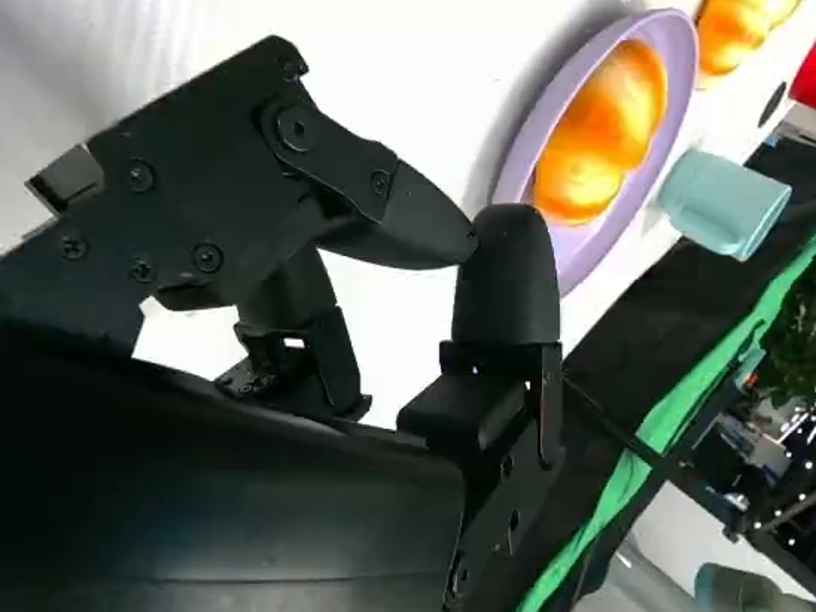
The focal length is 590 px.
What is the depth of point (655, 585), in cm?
153.9
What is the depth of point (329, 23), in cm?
18.2
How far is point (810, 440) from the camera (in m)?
4.64
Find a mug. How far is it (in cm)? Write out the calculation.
Position in the image: (722, 207)
Edge pixels: (699, 245), (739, 164)
Span in the image = sqrt((739 - 699)**2 + (245 - 164)**2) = 90 px
Real span ~ 7.9 cm
Depth = focal length * real span / span in the image = 590 * 7.9 / 90 = 51.8 cm
